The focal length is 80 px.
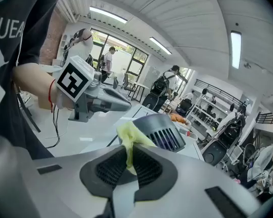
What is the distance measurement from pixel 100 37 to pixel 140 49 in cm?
230.5

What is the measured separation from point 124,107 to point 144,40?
451.2 cm

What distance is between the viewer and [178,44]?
2201mm

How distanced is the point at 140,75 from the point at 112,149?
5168 millimetres

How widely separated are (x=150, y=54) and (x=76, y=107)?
512.5 cm

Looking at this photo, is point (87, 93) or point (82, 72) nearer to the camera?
point (82, 72)

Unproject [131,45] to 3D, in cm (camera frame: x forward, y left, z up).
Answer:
(348.8, 24.3, 354.6)

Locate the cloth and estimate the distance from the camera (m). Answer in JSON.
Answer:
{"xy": [131, 139], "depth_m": 0.101}

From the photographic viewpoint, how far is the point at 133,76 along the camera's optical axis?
463.5 cm

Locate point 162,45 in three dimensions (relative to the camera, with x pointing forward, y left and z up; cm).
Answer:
(227.9, -99.3, 234.9)

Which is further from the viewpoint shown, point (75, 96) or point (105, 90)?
point (105, 90)

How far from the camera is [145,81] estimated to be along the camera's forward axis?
14.102 feet

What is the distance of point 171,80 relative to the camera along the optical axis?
1.459 meters

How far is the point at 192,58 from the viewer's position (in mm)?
2601

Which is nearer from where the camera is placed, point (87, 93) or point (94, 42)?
point (87, 93)

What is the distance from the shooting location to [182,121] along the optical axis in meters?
2.541

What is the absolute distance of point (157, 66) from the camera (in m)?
4.516

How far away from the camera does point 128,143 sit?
0.099m
